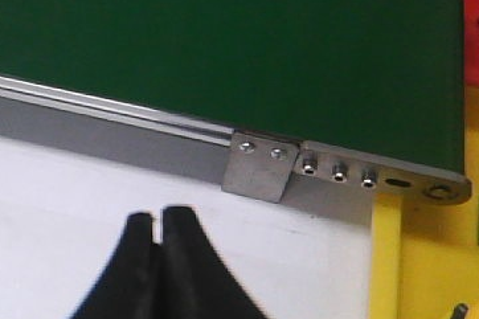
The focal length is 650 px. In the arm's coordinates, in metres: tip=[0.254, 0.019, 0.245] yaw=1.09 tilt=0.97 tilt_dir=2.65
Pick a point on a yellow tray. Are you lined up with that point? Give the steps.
Yellow tray: at (432, 266)
Going straight down, the gripper lands: below the image
Error right in the image ≈ 0.141 m
Error up in the image ≈ 0.079 m
Image right, in the arm's axes = (cos(yaw), sin(yaw)) = (cos(1.09), sin(1.09)) = (0.462, 0.887)
Image up, in the arm's axes = (-sin(yaw), cos(yaw)) = (-0.887, 0.462)
Move = error right · image right + error up · image up = 0.141 · (0.462, 0.887) + 0.079 · (-0.887, 0.462) = (-0.005, 0.162) m
New position = tip + move = (0.254, 0.019) + (-0.005, 0.162) = (0.249, 0.181) m
Length of the move = √((-0.005)² + 0.162²) = 0.162 m
Lined up (within 0.02 m)? 0.162 ≥ 0.02, so no
